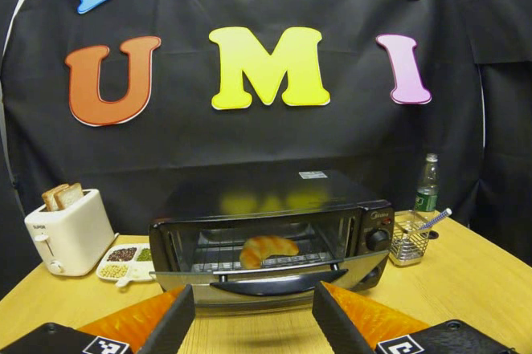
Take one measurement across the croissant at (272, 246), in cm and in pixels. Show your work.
True size ~ 8.0 cm
Endpoints: (241, 258), (290, 240)
Size in pixels = sqrt((290 - 241)**2 + (258 - 240)**2) = 52 px
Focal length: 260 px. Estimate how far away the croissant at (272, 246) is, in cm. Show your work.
Distance from the camera = focal length * true size / size in pixels = 260 * 8.0 / 52 = 40.0 cm
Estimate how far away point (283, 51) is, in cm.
62.9
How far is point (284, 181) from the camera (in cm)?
44.3
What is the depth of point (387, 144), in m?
0.683
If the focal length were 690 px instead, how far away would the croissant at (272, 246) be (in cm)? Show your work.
Distance from the camera = focal length * true size / size in pixels = 690 * 8.0 / 52 = 106.2 cm
